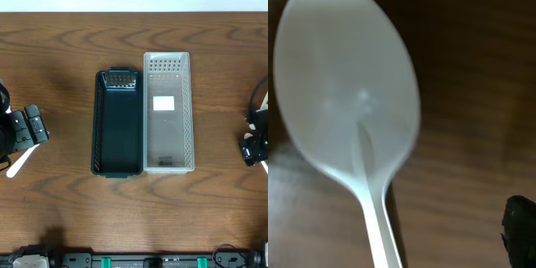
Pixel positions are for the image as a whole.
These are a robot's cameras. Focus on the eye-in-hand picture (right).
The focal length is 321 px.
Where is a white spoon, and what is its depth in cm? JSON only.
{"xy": [347, 87], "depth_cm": 10.1}
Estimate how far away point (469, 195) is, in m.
0.120
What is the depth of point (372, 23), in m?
0.093
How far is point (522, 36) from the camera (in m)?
0.097
